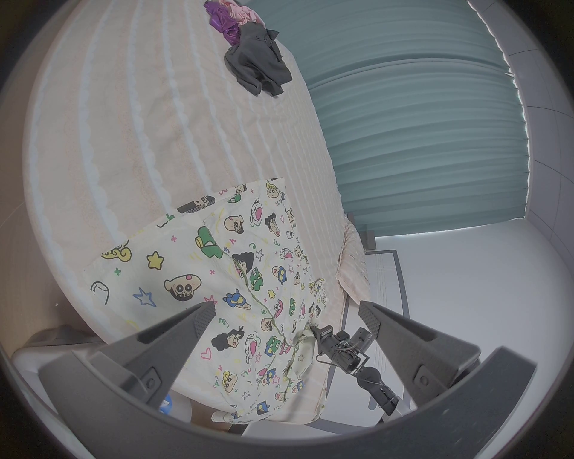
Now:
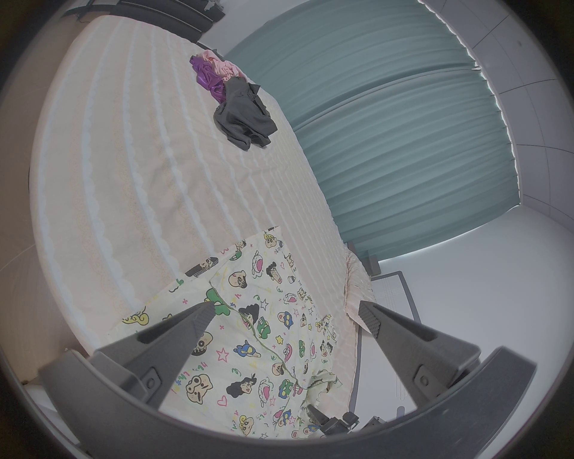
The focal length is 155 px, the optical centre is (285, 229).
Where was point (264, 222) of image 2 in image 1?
[268, 170]
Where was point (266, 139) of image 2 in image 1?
[278, 87]
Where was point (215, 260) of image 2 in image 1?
[212, 199]
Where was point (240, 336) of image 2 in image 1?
[231, 283]
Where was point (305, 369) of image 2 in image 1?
[294, 328]
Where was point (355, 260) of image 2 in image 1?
[353, 231]
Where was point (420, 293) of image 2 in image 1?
[411, 275]
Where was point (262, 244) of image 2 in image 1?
[264, 192]
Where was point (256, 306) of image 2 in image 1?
[251, 254]
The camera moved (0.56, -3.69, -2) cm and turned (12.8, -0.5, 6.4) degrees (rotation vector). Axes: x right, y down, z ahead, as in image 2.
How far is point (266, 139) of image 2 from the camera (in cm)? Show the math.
In image 1: (278, 87)
Lens distortion: too large to triangulate
Depth by eye ≈ 54.0 cm
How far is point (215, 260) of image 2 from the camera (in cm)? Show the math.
In image 1: (212, 199)
Lens distortion: too large to triangulate
Depth by eye ≈ 26.2 cm
